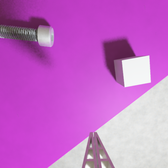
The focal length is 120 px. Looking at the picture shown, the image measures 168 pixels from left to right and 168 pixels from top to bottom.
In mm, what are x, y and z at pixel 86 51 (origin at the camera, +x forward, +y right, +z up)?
(215, 5, 58)

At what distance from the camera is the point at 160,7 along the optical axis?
0.206 meters

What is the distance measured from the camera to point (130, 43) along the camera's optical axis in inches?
8.51

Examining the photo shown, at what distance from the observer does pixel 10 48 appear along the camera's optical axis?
0.683 feet

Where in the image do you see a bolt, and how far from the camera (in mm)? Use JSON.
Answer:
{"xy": [29, 34], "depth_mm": 183}

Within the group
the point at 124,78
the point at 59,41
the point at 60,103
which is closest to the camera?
the point at 124,78

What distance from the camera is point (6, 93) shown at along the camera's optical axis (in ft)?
0.735

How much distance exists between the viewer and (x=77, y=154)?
119.8 centimetres

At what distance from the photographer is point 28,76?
0.220 meters

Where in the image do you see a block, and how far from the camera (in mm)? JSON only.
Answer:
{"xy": [132, 70], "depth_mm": 184}

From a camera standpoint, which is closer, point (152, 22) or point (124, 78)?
point (124, 78)

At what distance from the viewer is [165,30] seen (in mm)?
214

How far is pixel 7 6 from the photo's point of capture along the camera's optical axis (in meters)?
0.195

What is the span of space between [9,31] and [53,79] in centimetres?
9.8

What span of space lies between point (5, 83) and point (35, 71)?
0.059m

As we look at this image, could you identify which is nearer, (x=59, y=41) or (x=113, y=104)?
(x=59, y=41)

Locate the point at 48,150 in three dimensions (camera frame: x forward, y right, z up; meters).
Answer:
(0.253, -0.075, -0.141)

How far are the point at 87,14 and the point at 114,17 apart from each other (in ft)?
0.153

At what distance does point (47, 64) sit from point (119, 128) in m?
1.127
